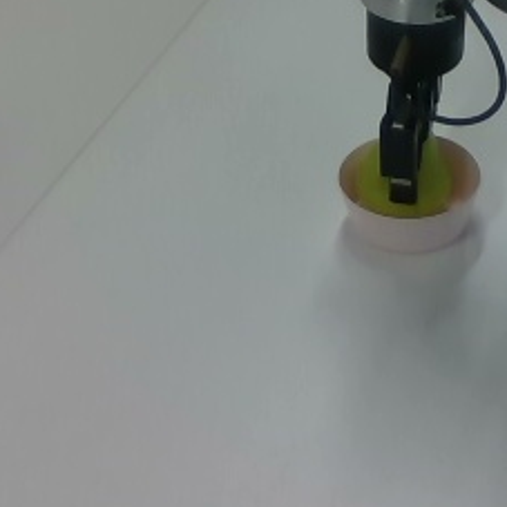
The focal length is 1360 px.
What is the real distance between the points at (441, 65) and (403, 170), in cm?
8.9
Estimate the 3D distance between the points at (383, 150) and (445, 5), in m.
0.12
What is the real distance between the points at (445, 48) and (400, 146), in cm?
8.0
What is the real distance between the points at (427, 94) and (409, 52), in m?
0.06
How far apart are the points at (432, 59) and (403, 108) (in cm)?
4.5
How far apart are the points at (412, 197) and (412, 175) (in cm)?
5.3
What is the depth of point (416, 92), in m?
1.02
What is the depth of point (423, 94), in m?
1.04
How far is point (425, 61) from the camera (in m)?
1.00
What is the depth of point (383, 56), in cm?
100.8
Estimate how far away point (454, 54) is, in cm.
101.1
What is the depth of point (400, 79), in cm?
101.1
